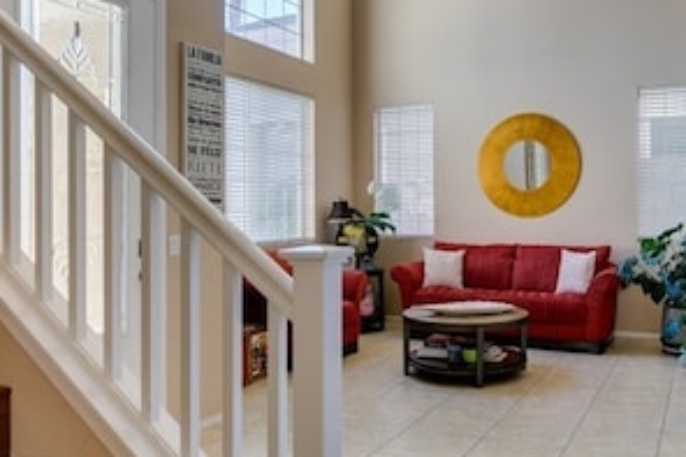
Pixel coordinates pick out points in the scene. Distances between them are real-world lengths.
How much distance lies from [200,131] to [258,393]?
1764 mm

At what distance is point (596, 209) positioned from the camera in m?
6.06

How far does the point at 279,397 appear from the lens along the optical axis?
5.35ft

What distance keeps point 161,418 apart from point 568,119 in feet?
17.2

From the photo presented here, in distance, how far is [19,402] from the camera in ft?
6.43

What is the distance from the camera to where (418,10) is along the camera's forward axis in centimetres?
689

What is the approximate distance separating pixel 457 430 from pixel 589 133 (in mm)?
3457

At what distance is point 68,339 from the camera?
194 cm

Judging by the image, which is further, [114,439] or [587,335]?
[587,335]

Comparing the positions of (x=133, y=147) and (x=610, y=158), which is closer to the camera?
(x=133, y=147)

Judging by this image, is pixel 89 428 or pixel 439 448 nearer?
pixel 89 428

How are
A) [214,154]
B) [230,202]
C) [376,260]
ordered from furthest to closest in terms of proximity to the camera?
[376,260] > [230,202] > [214,154]

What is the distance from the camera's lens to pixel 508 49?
6431 mm

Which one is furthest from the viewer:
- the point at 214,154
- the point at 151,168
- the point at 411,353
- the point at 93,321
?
the point at 411,353

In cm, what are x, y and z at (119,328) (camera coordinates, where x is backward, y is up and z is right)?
(-189, -25, -57)

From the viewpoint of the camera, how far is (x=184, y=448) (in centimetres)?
178

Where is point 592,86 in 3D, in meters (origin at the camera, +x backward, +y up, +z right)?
(-6.05, 1.31, 2.30)

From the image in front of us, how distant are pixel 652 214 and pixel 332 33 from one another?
3566mm

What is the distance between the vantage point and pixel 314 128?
22.0 feet

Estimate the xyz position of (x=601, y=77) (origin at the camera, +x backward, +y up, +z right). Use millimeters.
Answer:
(-6008, 1384, 2375)

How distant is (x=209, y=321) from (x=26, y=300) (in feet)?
6.16

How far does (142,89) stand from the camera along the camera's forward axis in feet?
11.5

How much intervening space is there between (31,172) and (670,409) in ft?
11.9
